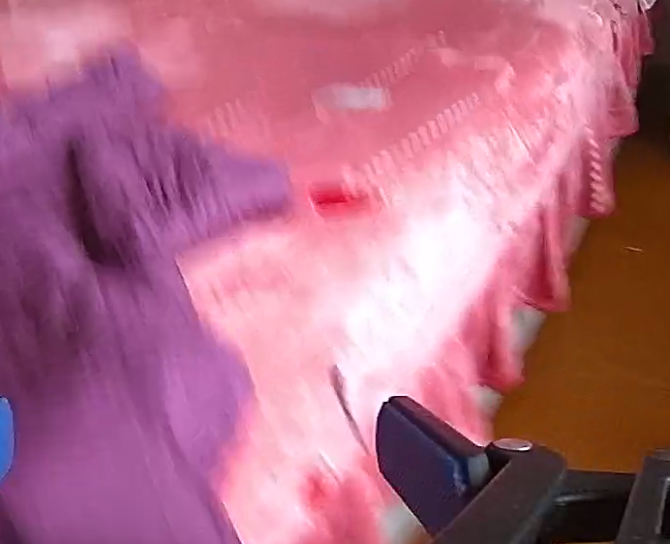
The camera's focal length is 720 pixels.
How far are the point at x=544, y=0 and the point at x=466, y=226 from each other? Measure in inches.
26.1
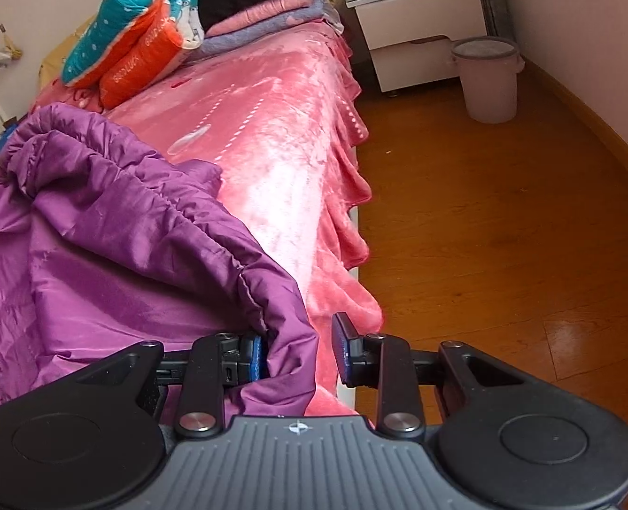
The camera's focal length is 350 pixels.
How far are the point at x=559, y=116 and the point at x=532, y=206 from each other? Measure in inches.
20.7
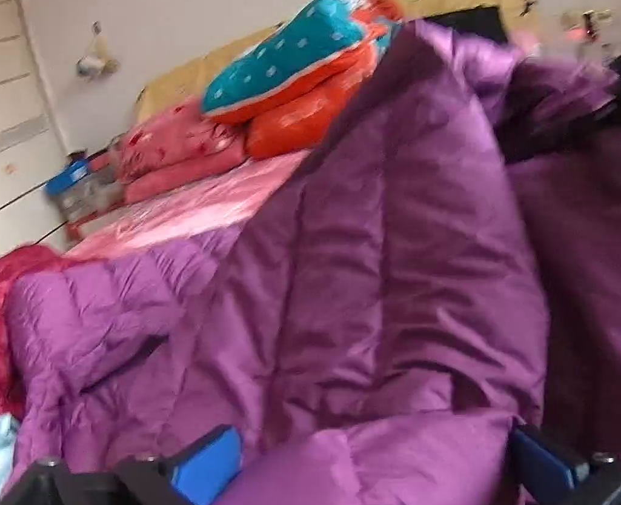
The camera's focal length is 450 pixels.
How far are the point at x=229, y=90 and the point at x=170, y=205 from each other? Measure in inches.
16.5
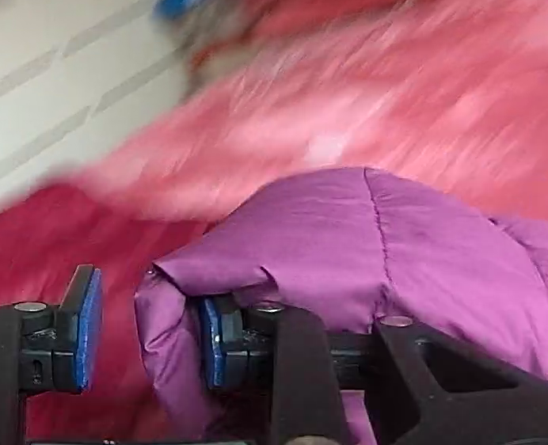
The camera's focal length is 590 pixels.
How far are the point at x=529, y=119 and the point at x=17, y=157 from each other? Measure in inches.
77.4
